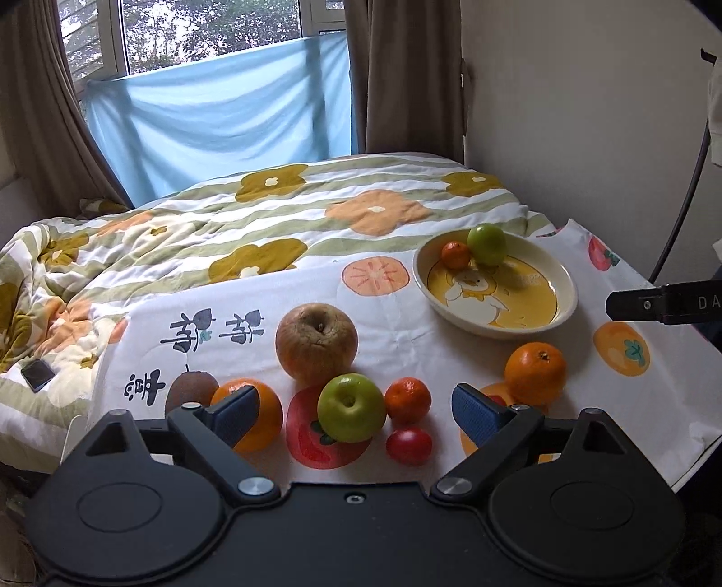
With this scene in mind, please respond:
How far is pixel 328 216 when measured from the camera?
0.932 meters

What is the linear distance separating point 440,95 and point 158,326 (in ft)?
4.983

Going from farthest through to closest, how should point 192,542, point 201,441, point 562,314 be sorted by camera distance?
point 562,314
point 201,441
point 192,542

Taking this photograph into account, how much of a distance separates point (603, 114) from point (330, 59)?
1199mm

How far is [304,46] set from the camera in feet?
3.847

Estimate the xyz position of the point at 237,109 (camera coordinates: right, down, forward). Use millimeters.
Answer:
(-551, -951, 1291)

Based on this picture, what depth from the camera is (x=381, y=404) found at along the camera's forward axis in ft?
0.797

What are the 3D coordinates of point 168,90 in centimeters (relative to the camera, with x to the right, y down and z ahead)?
(-86.3, -102.7, 111.7)

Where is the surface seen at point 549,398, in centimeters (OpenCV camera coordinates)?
(16.8, 7.4, 24.9)

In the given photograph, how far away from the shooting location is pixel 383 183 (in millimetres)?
1081

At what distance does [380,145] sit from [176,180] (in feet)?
3.320

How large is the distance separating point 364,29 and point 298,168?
2.396ft

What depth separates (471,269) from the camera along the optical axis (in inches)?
16.04

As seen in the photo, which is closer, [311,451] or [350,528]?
[350,528]

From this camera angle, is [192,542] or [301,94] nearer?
[192,542]

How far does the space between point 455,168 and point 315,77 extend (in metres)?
0.794

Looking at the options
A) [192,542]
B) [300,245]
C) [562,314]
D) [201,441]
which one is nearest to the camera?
[192,542]

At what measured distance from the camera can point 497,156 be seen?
1.222 m

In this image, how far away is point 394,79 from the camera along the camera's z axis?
121.0 centimetres

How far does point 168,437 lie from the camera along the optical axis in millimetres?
86

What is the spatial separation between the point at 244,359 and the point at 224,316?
78 mm

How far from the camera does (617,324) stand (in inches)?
12.80

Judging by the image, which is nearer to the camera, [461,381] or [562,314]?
[461,381]
